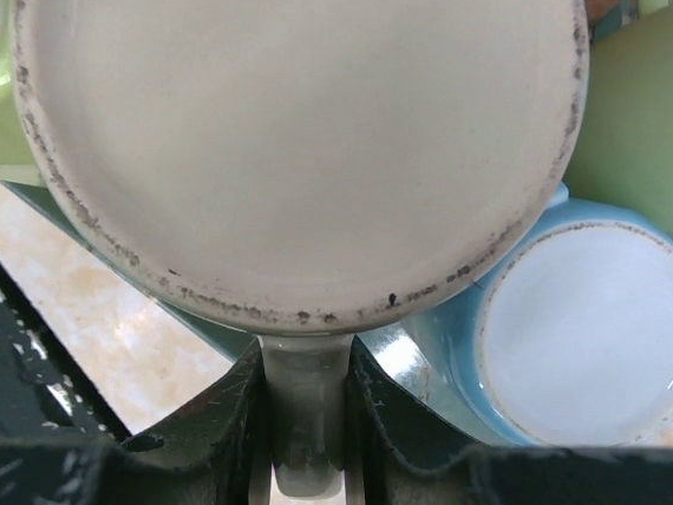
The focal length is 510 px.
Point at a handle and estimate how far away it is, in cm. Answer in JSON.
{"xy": [311, 371], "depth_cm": 10.2}
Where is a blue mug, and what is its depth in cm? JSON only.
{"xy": [568, 345], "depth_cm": 15.0}
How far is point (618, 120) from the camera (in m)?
0.161
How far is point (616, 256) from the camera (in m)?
0.148
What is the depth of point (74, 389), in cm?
24.7
